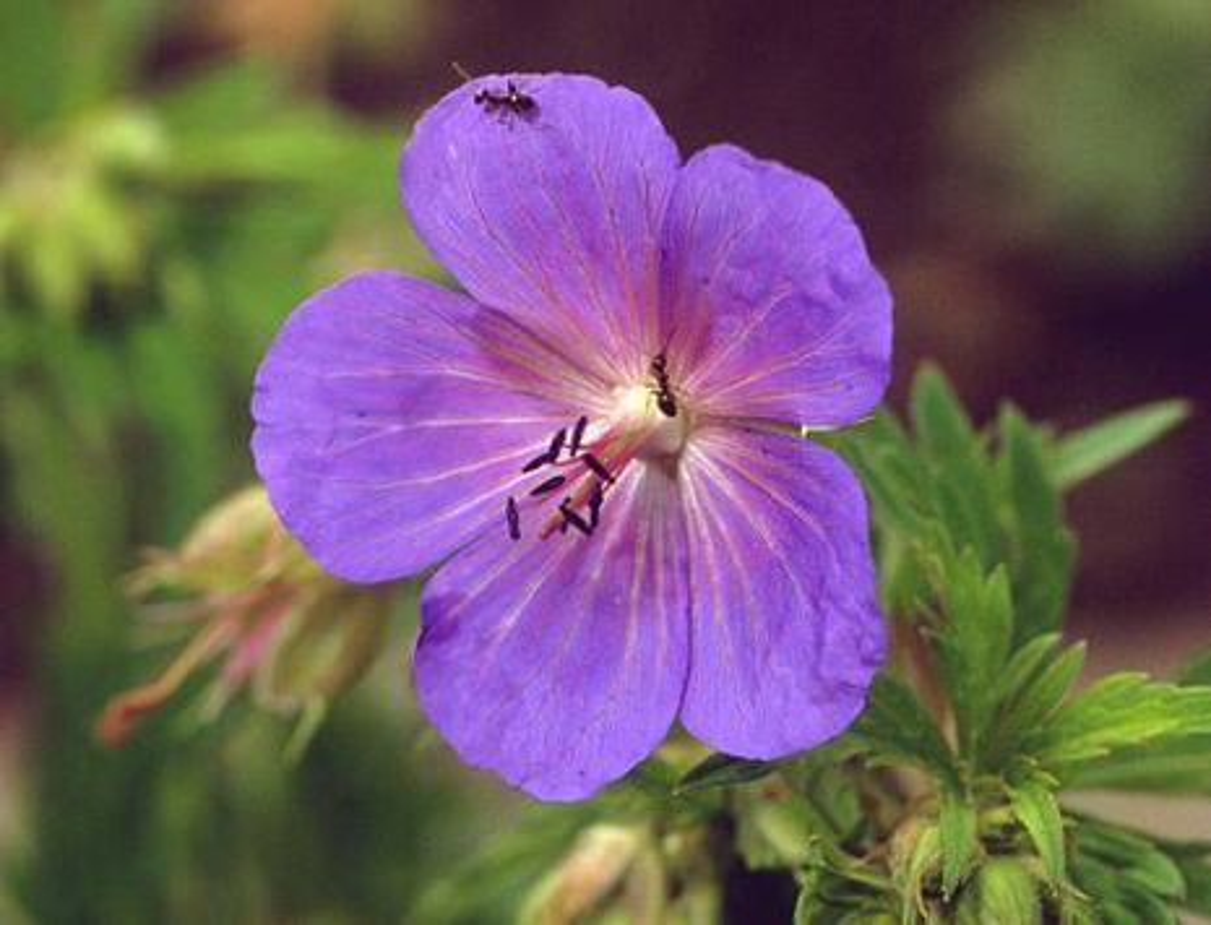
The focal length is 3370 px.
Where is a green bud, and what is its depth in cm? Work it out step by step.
Position in the image: (253, 616)
Opposite edges: (108, 704), (391, 600)
Apparent size = √((391 − 108)² + (704 − 600)²) = 302 px
Real size ≈ 2.0 cm
Distance = focal length × real size ÷ apparent size = 3370 × 2.0 ÷ 302 = 22.3 cm
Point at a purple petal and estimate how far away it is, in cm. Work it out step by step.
Position in the image: (561, 644)
Opposite edges: (472, 764), (673, 485)
Apparent size = √((673 − 472)² + (764 − 485)²) = 344 px
Real size ≈ 2.0 cm
Distance = focal length × real size ÷ apparent size = 3370 × 2.0 ÷ 344 = 19.6 cm
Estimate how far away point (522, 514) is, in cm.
19.8
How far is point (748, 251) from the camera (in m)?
0.186
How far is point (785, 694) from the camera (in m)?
0.183
